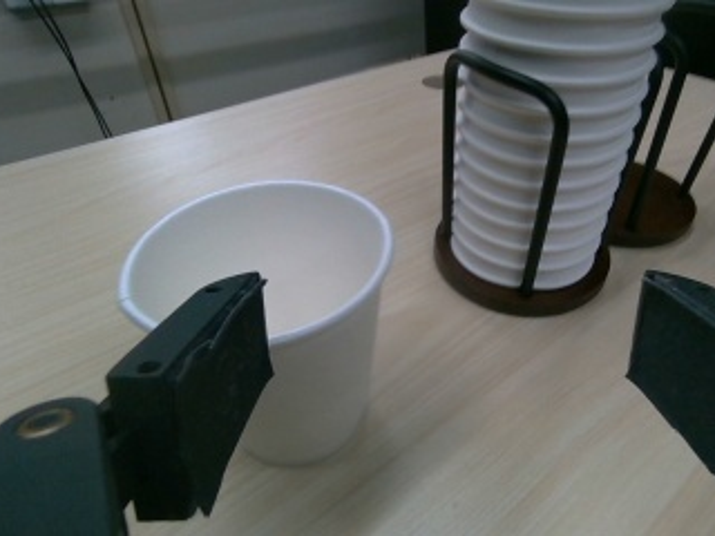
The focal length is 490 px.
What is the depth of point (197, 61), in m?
1.405
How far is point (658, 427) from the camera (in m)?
0.219
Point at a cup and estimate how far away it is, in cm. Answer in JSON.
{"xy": [298, 231], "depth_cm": 20.3}
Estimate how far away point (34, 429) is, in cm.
5.9
